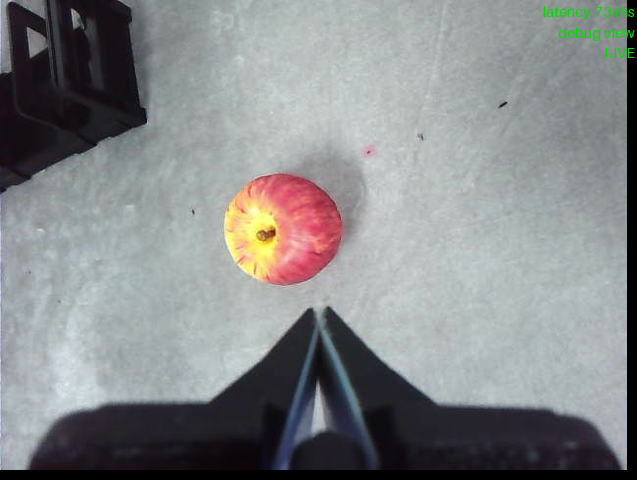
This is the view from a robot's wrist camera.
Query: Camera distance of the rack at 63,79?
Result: 34.1 cm
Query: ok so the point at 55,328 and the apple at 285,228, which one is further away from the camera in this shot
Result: the point at 55,328
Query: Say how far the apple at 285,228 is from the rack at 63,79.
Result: 22.4 cm
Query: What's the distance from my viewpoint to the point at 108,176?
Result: 42.3 cm
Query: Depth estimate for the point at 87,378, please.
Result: 41.3 cm
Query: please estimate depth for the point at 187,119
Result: 38.8 cm
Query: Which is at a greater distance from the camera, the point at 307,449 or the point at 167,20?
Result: the point at 167,20
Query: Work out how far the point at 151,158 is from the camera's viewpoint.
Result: 40.2 cm
